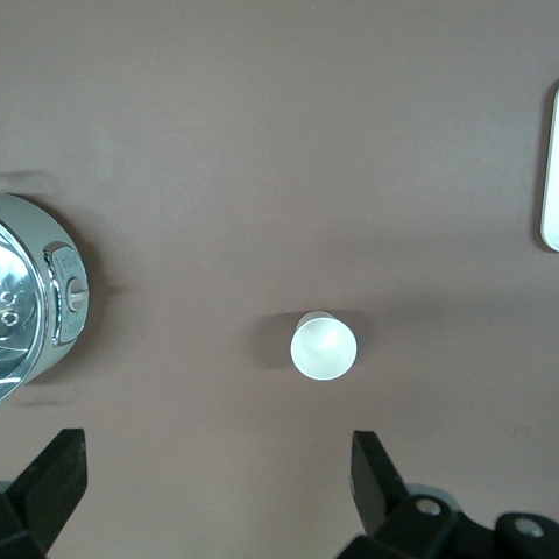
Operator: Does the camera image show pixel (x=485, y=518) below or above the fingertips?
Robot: Pixel (x=485, y=518) appears below the fingertips in the camera image.
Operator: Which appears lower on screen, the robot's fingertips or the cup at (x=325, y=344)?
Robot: In the picture, the robot's fingertips appear lower than the cup at (x=325, y=344).
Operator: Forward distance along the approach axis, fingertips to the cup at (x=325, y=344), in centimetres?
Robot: The cup at (x=325, y=344): 36.7cm.
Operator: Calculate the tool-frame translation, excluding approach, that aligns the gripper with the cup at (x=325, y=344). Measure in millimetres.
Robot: Go 102mm right and 40mm down.
